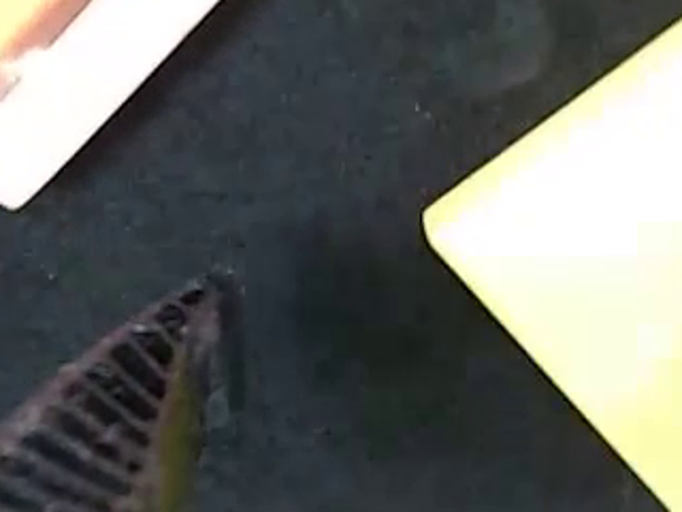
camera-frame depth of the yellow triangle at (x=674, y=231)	0.13 meters
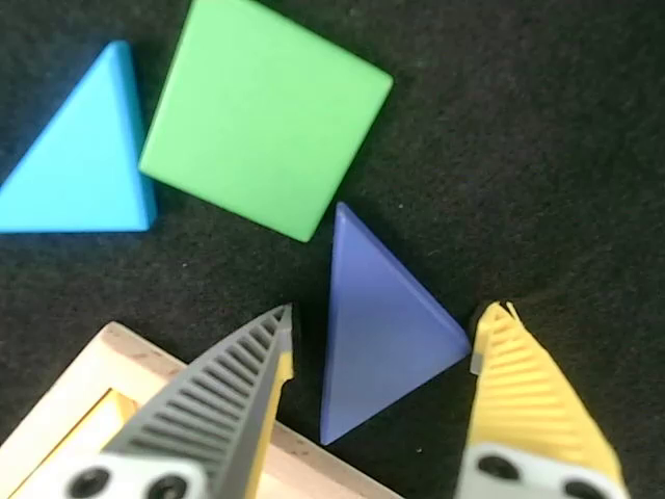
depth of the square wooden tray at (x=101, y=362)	0.12 meters
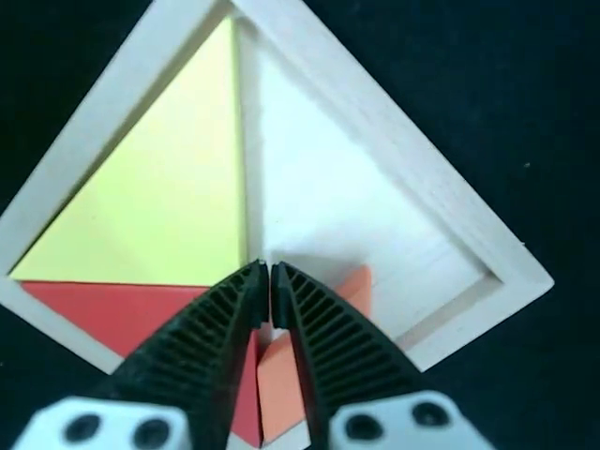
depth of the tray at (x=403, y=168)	0.12 meters
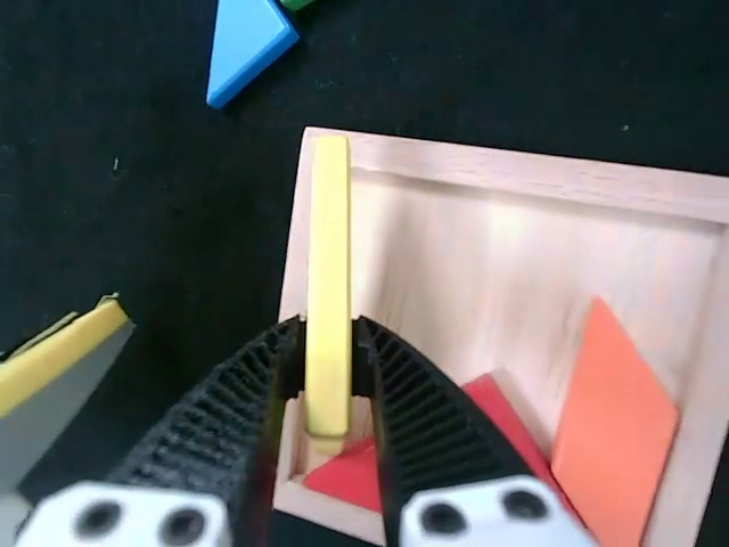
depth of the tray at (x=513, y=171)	0.15 meters
